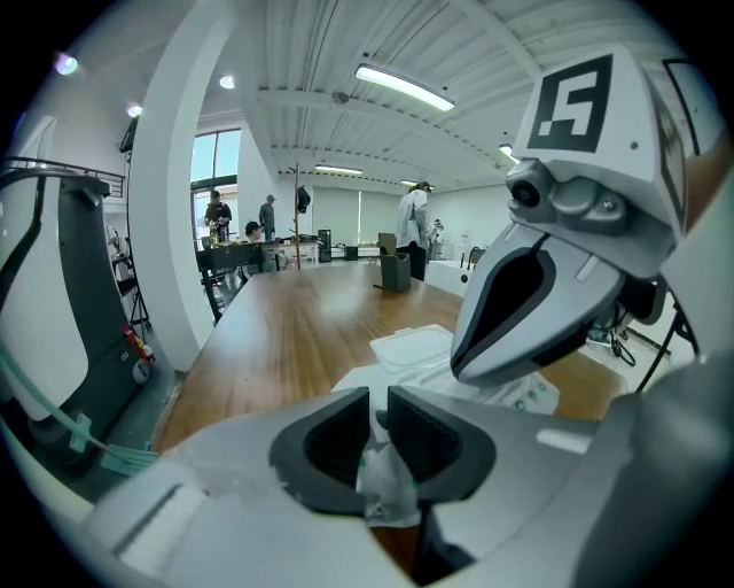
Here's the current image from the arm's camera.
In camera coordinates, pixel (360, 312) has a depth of 35 centimeters.
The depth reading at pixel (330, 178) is 452 centimeters.
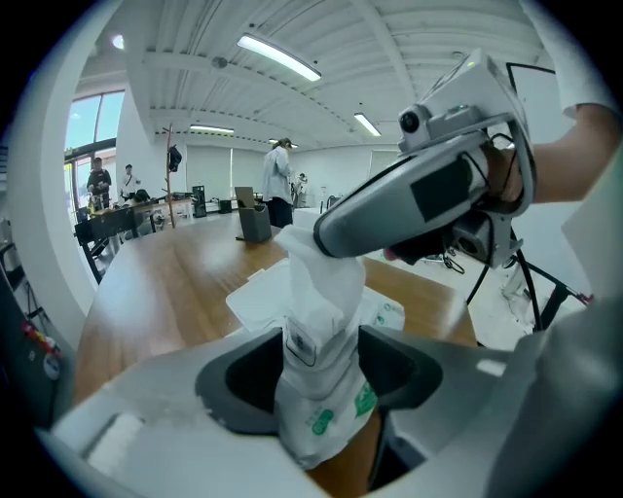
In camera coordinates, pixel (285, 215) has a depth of 167 centimeters.
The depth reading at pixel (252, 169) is 479 centimeters.
